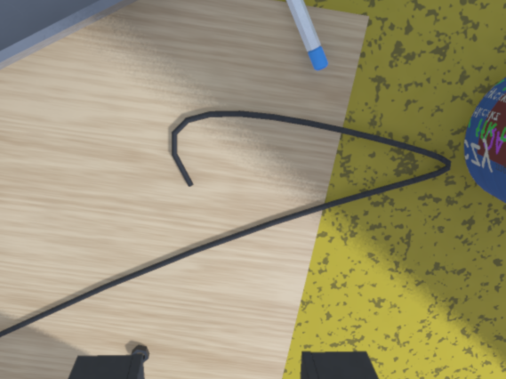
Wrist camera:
> Should the TCP slide left or right to align with the nut?
Left.
> Along the approach axis only, how far from the fingertips to the nut?
5.6 inches.
